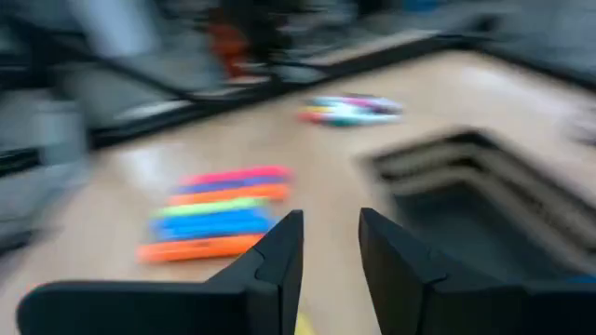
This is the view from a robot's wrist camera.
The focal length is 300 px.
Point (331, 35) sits 203.7 centimeters from the camera.
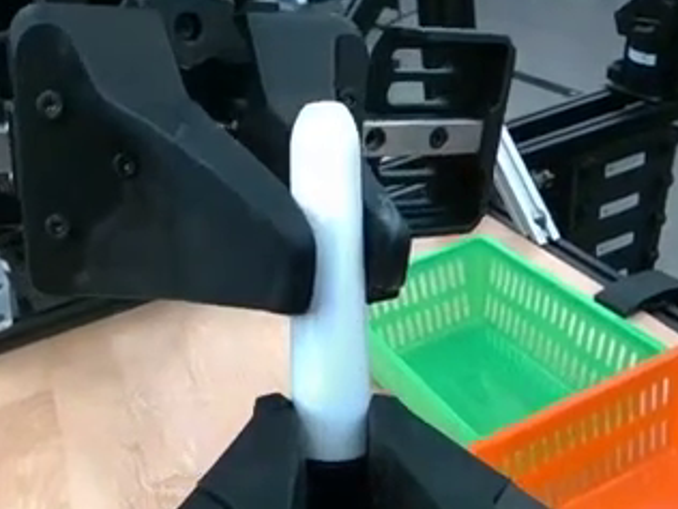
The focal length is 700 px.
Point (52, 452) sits 41.1 centimeters from the camera.
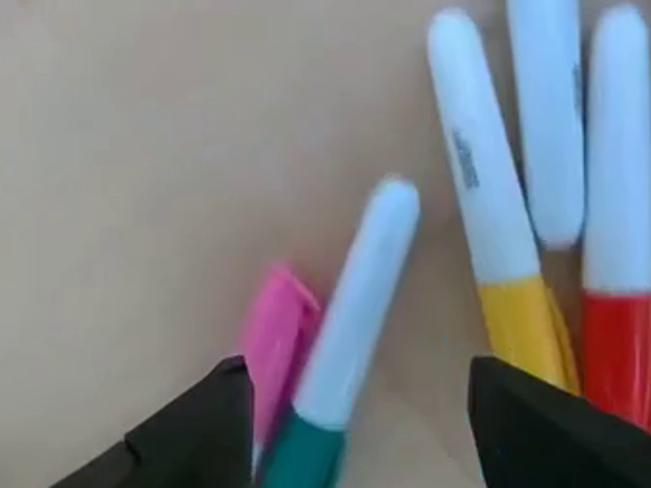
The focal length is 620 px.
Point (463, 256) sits 13.5 centimeters from the camera.
